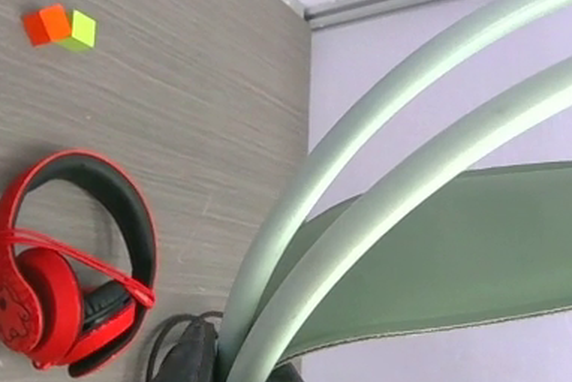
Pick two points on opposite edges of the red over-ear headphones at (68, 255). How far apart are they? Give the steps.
Actual size ≈ 17.7 cm
Edges: (54, 154), (85, 374)
Size in the image = √((85 − 54)² + (374 − 154)²) = 222 px
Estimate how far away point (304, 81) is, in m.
0.95
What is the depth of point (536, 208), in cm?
12.0
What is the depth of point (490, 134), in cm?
9.5
